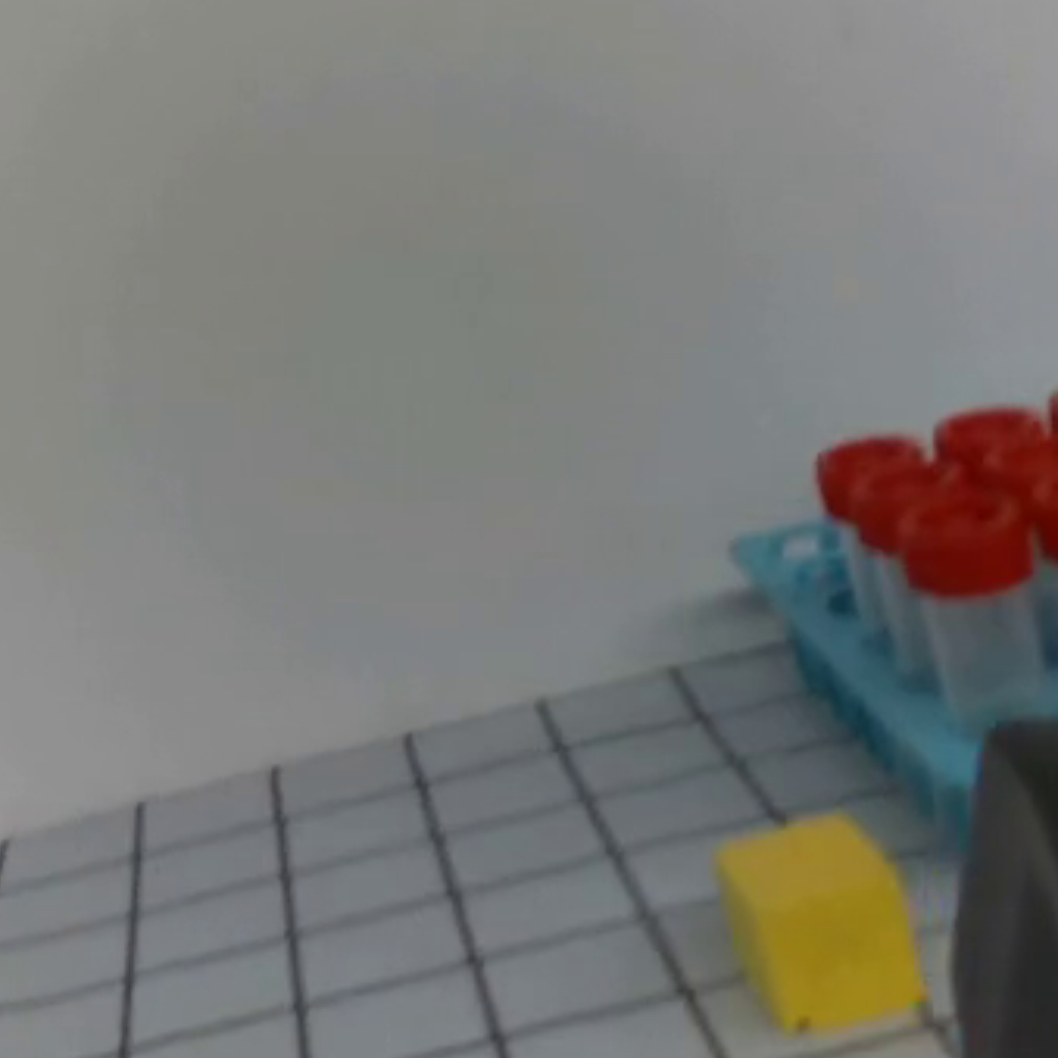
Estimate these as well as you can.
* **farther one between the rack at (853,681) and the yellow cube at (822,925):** rack
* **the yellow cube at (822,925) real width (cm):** 5
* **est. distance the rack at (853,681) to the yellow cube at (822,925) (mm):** 95
